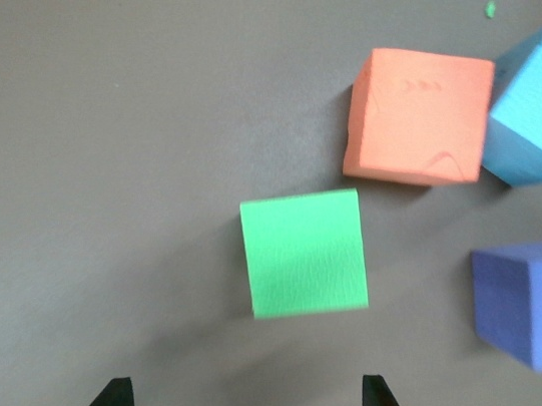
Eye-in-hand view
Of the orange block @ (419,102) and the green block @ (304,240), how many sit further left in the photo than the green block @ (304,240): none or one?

none

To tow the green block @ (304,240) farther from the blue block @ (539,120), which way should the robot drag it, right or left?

left

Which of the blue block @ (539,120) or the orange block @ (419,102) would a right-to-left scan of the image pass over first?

the blue block

